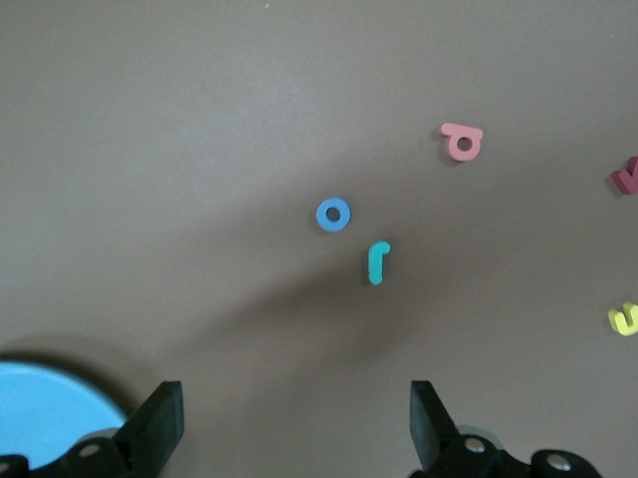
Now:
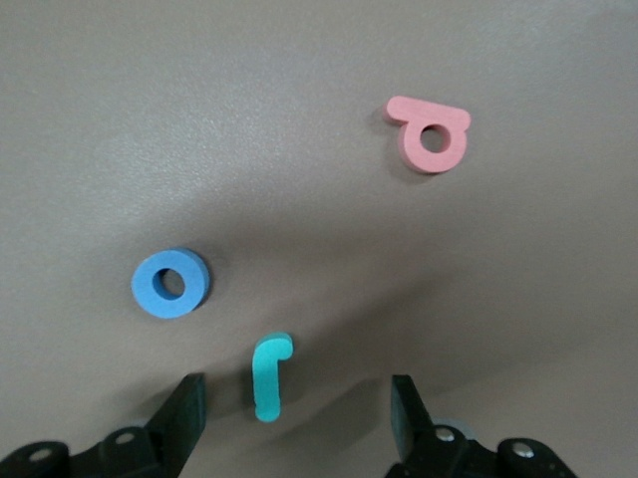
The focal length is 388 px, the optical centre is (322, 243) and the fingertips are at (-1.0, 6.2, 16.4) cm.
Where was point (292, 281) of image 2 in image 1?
[390, 213]
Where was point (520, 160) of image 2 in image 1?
[509, 154]
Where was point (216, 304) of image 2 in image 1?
[354, 224]
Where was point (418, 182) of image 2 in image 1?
[455, 165]
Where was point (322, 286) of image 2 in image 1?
[405, 216]
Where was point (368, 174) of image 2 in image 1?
[429, 162]
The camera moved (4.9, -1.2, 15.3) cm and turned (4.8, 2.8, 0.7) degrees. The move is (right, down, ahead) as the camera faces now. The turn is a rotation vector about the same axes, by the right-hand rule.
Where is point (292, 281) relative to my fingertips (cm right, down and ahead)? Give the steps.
In image 1: (390, 213)
Lens distortion: small
Corrected for the turn = (390, 213) rotated by (-4.8, -2.8, -0.7) degrees = (370, 245)
Disparity in x = 370 − 292 = 78 px
Pixels from centre = 370 − 322 = 48 px
Depth = (focal length × move right − pixels from centre × move ahead) / disparity = (388 × 4.9 − 48 × 15.3) / 78 = (1901.2 − 734.4) / 78 = 1166.8 / 78 = 15.0 cm
Right of the camera = (x − centre x) × depth / focal length = (292 − 322) × 15.0 / 388 = -1.2 cm
Down from the camera = (y − centre y) × depth / focal length = (281 − 243) × 15.0 / 388 = 1.5 cm
Offset = (right, down, depth) − fingertips = (-1.2, 1.5, 15.0) − (-1.0, 6.2, 16.4) = (-0.2, -4.7, -1.4) cm
Would the fingertips close on that exact spot? no
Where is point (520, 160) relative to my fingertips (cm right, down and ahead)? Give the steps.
In image 1: (509, 154)
Lens distortion: small
Corrected for the turn = (509, 154) rotated by (-4.8, -2.8, -0.7) degrees = (483, 187)
Disparity in x = 483 − 520 = -37 px
Pixels from centre = 483 − 322 = 161 px
Depth = (focal length × move right − pixels from centre × move ahead) / disparity = (388 × 4.9 − 161 × 15.3) / (-37) = (1901.2 − 2463.3) / (-37) = -562.1 / (-37) = 15.2 cm
Right of the camera = (x − centre x) × depth / focal length = (520 − 322) × 15.2 / 388 = 7.8 cm
Down from the camera = (y − centre y) × depth / focal length = (160 − 243) × 15.2 / 388 = -3.3 cm
Offset = (right, down, depth) − fingertips = (7.8, -3.3, 15.2) − (-1.0, 6.2, 16.4) = (8.8, -9.5, -1.2) cm
Would the fingertips close on that exact spot? no
